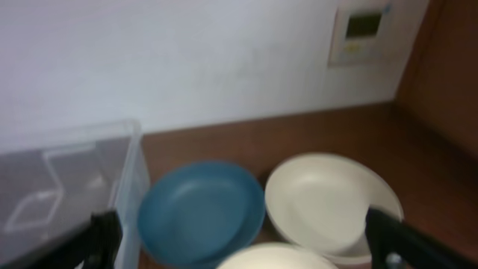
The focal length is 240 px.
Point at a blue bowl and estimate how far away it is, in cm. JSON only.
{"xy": [202, 215], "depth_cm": 42.1}
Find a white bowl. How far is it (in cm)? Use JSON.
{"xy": [324, 189], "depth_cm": 45.2}
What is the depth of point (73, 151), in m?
0.442
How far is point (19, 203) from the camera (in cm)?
45.5
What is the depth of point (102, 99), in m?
0.567
